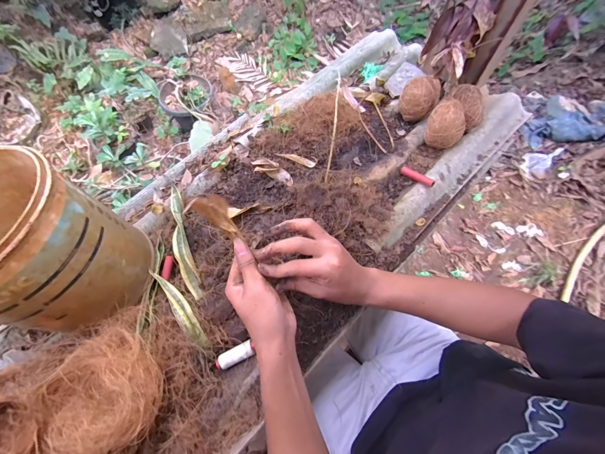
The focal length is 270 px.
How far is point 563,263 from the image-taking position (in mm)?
1059

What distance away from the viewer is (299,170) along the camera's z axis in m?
0.47

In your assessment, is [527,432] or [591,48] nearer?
[527,432]

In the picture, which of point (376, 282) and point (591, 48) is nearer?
point (376, 282)

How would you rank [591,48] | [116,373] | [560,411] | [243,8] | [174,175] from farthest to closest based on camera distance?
[243,8] → [591,48] → [174,175] → [116,373] → [560,411]

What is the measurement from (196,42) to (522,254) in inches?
98.53

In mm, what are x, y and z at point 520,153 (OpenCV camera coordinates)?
(1047, -354, 1305)

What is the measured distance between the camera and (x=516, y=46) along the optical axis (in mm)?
1720

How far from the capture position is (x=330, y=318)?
14.90 inches

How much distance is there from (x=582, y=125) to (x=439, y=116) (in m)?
1.44

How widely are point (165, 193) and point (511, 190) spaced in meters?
1.44

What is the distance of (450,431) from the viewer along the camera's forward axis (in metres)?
0.34

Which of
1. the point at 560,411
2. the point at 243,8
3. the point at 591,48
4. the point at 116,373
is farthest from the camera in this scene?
the point at 243,8

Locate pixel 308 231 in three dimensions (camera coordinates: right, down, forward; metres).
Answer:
(0.007, 0.006, 0.319)

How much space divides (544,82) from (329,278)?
199.5 cm

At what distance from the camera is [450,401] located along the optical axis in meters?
0.38

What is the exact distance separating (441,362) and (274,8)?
2682 mm

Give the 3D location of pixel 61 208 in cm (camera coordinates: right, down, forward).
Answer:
(-25.5, -1.9, 28.8)

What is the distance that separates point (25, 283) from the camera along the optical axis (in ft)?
0.87

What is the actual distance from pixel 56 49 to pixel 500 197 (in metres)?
2.78

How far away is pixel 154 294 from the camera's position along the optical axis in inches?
15.33

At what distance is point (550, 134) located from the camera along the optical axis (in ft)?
4.26

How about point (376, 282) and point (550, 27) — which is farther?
point (550, 27)
